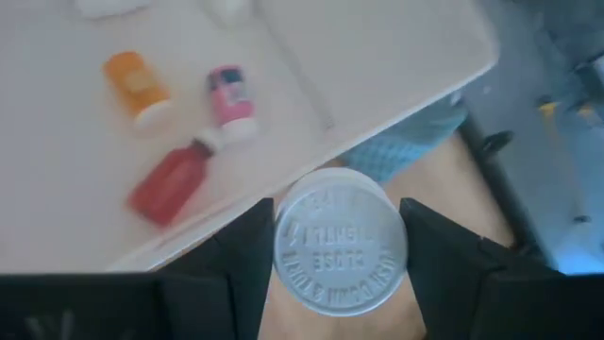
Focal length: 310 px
Looking at the picture, what's the actual width of the orange vial at (143,94)? Answer in cm. Answer: ~4.0 centimetres
I'm curious how long the red bottle at (160,196) is. Answer in cm. Answer: ~10.6 centimetres
How wide does the hand have to open to take the red bottle at (160,196)? Answer in cm. Answer: ~4.3 centimetres
How long does the orange vial at (143,94) measure from end to end? Answer in cm. Answer: ~7.9 centimetres
